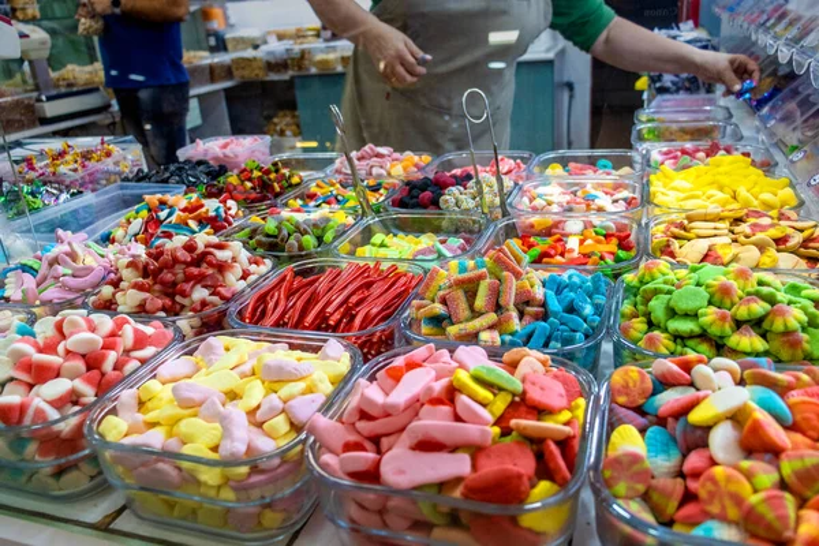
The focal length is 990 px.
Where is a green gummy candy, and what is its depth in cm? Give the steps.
Location: (497, 378)
Endpoints: (472, 369), (522, 388)
Span in pixels = √((522 - 472)² + (388 - 369)²) = 53 px
Real span ≈ 4.0 cm
Distance = focal length × real span / span in pixels = 990 × 4.0 / 53 = 74.7 cm
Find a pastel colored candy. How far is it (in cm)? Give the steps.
Location: (724, 493)
Endpoints: (713, 467), (736, 520)
Span in pixels = √((736 - 713)² + (520 - 467)²) = 58 px
Real span ≈ 4.0 cm
Distance = focal length × real span / span in pixels = 990 × 4.0 / 58 = 68.3 cm
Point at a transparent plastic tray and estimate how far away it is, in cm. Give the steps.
Location: (254, 471)
Endpoints: (104, 466), (344, 395)
Span in pixels = √((344 - 104)² + (466 - 395)²) = 250 px
Real span ≈ 19.8 cm
Distance = focal length × real span / span in pixels = 990 × 19.8 / 250 = 78.4 cm
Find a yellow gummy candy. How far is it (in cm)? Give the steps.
Location: (546, 513)
Endpoints: (543, 533), (548, 481)
Span in pixels = √((548 - 543)² + (533 - 481)²) = 52 px
Real span ≈ 3.7 cm
Distance = focal length × real span / span in pixels = 990 × 3.7 / 52 = 70.4 cm
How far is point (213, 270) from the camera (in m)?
1.095
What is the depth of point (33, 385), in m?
0.889
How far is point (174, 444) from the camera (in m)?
0.793
